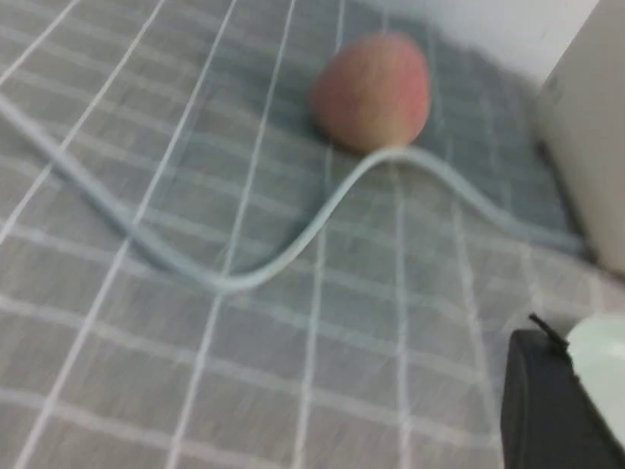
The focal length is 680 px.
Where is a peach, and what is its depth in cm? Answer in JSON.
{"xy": [372, 93], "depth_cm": 43.3}
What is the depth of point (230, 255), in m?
0.333
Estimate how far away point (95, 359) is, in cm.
25.7
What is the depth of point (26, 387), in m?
0.236
